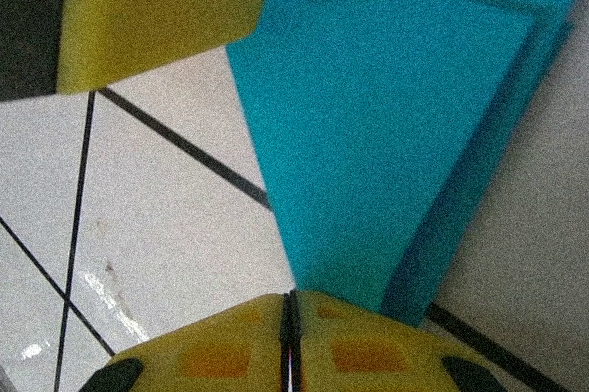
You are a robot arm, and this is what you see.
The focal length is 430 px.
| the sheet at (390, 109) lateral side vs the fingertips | Right |
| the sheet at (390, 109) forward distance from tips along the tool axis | 11mm |
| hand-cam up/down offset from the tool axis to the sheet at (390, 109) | 43mm up |
